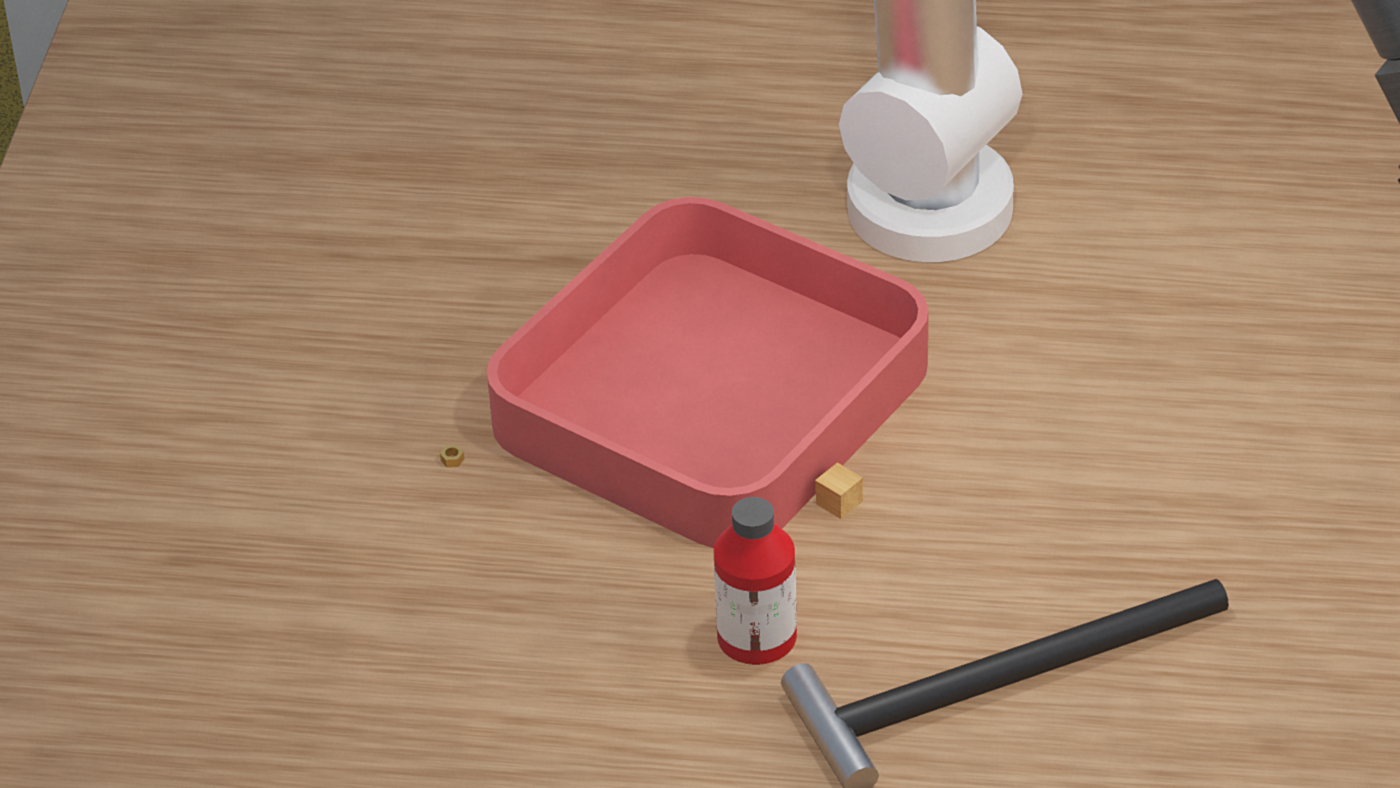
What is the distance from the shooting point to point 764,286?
315.2cm

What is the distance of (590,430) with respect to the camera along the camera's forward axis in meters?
3.034

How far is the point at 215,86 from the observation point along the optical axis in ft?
11.068

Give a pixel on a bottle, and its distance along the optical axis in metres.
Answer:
(755, 586), 2.794 metres

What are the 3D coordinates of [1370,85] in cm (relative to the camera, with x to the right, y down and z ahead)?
(56.9, -26.2, 332.2)

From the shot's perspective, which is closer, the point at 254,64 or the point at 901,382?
the point at 901,382

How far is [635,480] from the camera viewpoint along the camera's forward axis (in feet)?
9.657

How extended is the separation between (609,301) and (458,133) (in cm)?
26.9

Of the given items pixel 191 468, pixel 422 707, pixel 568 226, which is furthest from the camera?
pixel 568 226

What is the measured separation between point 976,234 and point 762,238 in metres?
0.176

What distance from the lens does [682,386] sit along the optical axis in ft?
10.065

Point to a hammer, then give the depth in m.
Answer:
(978,677), 2.801 m

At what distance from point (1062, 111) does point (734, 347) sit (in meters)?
0.404

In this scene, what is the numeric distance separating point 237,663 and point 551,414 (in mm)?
308

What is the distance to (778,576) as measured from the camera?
2.795 meters

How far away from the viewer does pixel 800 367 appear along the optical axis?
3.080 m

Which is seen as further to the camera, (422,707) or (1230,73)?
(1230,73)

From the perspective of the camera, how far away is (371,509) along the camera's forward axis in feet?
9.783

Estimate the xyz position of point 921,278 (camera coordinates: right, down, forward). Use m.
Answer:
(0.179, -0.093, 3.158)
